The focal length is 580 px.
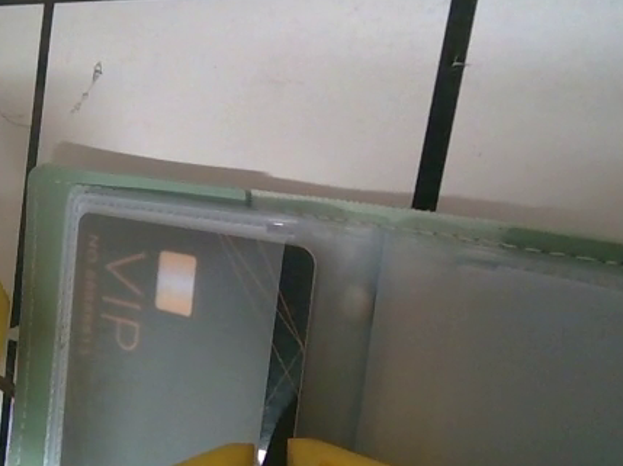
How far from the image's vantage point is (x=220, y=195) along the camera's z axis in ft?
0.356

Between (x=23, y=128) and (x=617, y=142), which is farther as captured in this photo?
(x=23, y=128)

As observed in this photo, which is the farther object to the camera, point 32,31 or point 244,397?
point 32,31

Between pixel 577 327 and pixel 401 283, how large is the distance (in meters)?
0.025

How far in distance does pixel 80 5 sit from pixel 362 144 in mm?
80

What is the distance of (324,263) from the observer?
0.316 feet

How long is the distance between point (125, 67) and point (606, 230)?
3.83 inches

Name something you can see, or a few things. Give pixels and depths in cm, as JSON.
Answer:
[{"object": "dark credit card", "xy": [179, 356], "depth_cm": 10.9}, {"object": "card holder", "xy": [549, 341], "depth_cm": 8.1}]

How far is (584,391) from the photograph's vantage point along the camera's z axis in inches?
3.10

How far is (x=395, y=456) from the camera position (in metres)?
0.090

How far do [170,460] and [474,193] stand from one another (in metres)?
0.076

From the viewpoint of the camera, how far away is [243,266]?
0.338 ft

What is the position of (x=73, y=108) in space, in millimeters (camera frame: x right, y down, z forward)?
(-56, -29, 131)

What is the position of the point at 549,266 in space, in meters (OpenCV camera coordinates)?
(0.033, 0.005, 0.082)

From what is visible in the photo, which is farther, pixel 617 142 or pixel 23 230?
pixel 23 230

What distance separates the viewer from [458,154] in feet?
0.295

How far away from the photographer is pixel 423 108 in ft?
0.303

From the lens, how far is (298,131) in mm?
103
